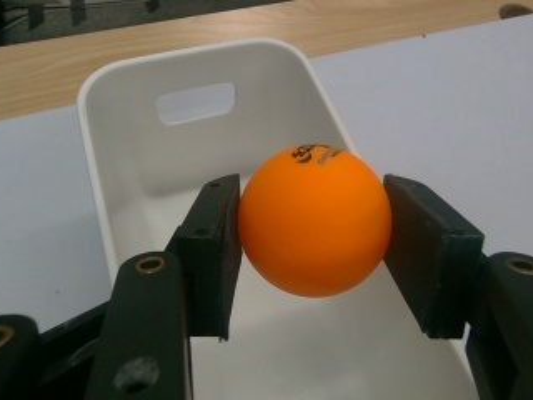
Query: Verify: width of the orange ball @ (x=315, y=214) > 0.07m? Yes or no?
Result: no
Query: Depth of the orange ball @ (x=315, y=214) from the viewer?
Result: I'd estimate 8.6cm.
